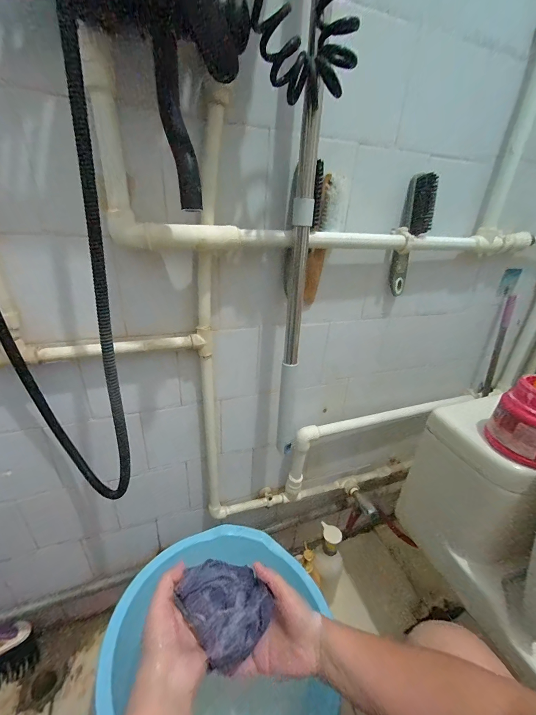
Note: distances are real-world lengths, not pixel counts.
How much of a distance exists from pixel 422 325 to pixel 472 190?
0.409m

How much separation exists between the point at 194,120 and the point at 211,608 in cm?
58.6

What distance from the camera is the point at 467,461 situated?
1.660ft

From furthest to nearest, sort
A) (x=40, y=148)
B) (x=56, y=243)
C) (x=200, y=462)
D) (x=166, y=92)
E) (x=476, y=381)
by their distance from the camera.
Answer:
(x=476, y=381) → (x=200, y=462) → (x=56, y=243) → (x=40, y=148) → (x=166, y=92)

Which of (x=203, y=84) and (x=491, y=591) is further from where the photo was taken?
(x=491, y=591)

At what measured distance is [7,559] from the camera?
619 millimetres

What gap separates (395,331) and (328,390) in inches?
18.91

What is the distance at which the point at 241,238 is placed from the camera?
441 millimetres

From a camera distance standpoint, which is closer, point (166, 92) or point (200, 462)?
point (166, 92)

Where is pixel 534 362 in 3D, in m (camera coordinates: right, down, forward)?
(0.808, 0.015, 0.925)

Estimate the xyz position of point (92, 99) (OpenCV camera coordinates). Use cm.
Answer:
(-19.1, -28.1, 33.3)

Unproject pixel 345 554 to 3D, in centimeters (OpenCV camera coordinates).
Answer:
(24.8, 62.9, 97.4)

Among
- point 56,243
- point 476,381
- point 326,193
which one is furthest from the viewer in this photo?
point 476,381

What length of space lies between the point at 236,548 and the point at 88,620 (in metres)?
0.511

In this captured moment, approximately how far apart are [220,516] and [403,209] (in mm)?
751

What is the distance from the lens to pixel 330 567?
798 millimetres

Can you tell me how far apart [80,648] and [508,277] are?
4.585 feet

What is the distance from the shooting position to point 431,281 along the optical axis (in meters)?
0.829

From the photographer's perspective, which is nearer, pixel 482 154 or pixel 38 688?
pixel 482 154

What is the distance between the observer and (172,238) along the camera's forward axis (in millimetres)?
402

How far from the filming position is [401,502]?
62.3cm

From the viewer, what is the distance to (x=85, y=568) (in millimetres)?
691

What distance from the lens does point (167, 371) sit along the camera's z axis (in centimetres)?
54.8
